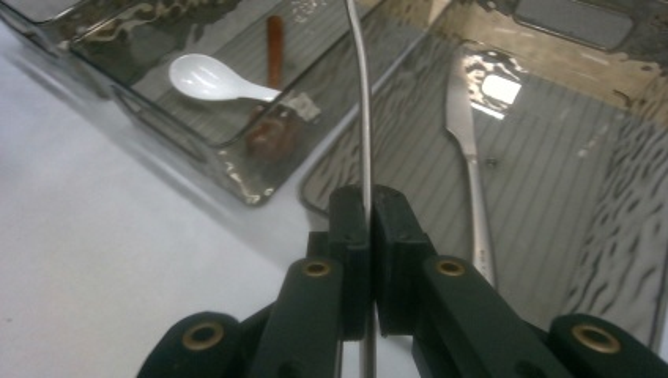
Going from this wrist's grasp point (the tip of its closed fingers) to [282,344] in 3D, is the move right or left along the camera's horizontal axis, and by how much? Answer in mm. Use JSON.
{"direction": "left", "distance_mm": 16}

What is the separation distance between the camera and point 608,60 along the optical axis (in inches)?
10.93

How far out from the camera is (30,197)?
259 millimetres

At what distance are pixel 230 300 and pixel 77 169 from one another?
0.172m

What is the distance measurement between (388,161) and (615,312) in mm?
158

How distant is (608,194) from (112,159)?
0.367 meters

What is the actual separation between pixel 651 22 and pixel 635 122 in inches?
2.88

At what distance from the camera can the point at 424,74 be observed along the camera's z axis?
26.8 cm

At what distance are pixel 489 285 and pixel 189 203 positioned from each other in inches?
9.06

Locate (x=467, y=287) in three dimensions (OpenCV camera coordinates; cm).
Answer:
(2.5, 1.8, 6.4)

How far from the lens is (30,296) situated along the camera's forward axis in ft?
0.727

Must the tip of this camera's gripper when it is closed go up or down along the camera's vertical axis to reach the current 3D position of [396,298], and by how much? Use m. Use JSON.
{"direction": "down", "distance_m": 0.018}

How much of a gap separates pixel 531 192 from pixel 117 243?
0.296 metres

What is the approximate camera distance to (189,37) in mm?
306

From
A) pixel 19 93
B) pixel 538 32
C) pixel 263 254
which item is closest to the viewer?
pixel 263 254

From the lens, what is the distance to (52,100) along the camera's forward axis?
30.9cm

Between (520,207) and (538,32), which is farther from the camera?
(538,32)

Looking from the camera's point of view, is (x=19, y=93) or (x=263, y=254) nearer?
(x=263, y=254)

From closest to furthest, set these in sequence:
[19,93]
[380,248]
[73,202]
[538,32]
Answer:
1. [380,248]
2. [73,202]
3. [538,32]
4. [19,93]

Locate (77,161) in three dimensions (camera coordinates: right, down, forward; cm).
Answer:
(-20.6, -2.3, 27.4)

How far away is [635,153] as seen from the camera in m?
0.223

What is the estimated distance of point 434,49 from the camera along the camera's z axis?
0.256 m

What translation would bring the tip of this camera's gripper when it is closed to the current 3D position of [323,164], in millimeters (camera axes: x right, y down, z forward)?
(-14, -19, 64)

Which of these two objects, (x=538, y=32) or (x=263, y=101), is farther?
(x=538, y=32)

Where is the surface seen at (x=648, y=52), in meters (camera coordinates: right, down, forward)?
(0.241, -0.105, 0.261)

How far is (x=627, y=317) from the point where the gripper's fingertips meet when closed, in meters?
0.132

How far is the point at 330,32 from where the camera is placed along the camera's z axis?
1.102 ft
